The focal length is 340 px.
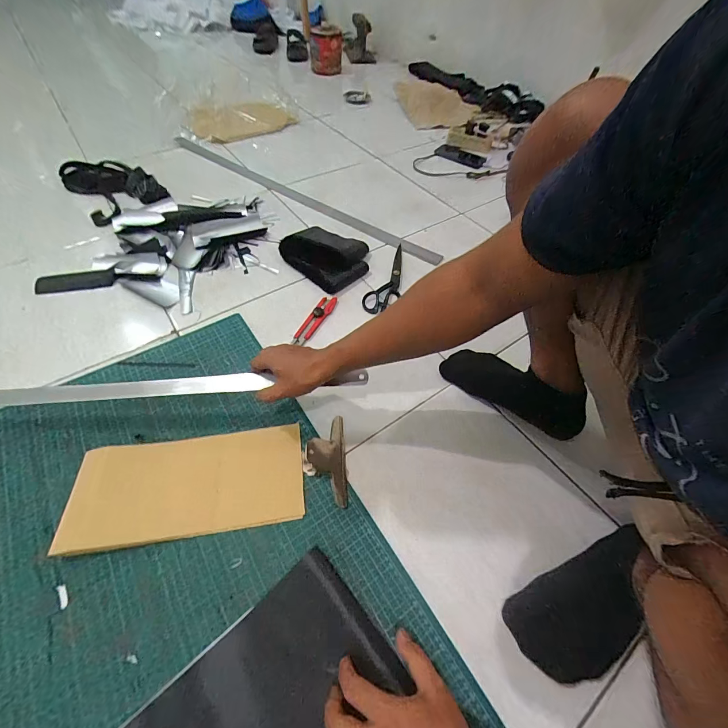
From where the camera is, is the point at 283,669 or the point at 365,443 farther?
the point at 365,443

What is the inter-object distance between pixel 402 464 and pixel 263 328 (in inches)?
14.95

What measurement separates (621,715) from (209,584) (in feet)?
1.617

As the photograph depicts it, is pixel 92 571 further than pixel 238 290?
No

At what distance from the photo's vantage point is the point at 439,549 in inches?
18.36

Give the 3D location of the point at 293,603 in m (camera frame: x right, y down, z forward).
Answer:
(-0.087, 0.296, 0.416)

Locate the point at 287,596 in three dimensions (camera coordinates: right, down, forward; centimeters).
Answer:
(-9.6, 29.0, 42.0)

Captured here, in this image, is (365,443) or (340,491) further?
(365,443)

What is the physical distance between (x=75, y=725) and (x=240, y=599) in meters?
0.181

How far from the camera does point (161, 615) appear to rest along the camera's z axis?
40.5cm

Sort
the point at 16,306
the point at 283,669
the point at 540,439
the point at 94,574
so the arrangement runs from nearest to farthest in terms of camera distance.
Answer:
the point at 283,669 < the point at 94,574 < the point at 540,439 < the point at 16,306

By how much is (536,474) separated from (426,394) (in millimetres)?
209

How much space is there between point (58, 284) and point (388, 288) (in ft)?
2.293

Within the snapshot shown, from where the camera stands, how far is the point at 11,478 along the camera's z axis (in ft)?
1.604

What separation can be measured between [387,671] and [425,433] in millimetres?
302

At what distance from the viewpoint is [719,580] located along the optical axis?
217mm

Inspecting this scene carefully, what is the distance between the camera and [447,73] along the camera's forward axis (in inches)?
71.19

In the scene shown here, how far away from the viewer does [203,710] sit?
0.358 meters

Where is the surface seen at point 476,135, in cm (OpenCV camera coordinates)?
(40.8, -82.5, 121.5)

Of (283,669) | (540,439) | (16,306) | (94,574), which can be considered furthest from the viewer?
(16,306)

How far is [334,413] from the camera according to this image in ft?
1.883

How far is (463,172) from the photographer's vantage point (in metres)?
1.100

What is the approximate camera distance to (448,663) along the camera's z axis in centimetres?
38.9
